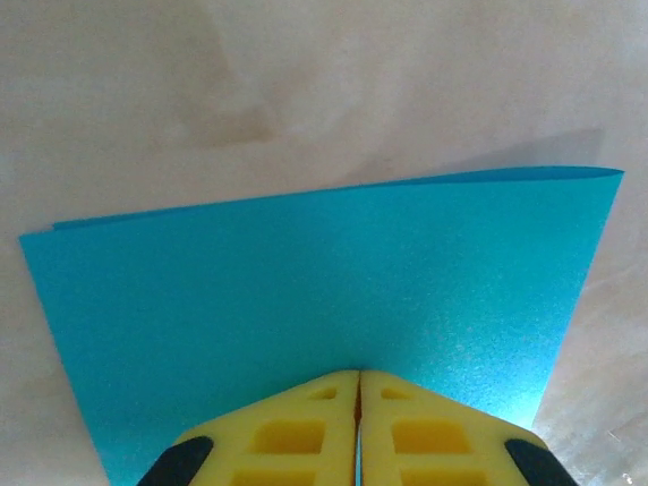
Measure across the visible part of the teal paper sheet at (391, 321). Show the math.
Actual size ≈ 10.4 cm
Opposite edges: (62, 362), (577, 298)
Size in the image = √((577 − 62)² + (362 − 298)²) = 519 px
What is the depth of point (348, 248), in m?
0.075
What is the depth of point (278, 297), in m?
0.075
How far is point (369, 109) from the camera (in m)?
0.067
